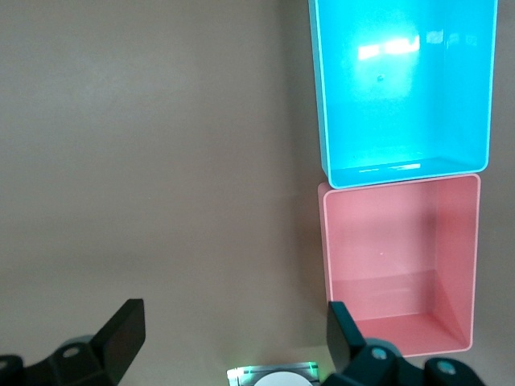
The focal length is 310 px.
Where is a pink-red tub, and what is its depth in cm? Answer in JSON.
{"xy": [401, 239], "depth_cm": 59.8}
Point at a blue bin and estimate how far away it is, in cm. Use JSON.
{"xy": [405, 66], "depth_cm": 52.6}
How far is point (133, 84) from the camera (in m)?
0.522
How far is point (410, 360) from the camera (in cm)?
65.0
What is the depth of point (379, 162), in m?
0.564
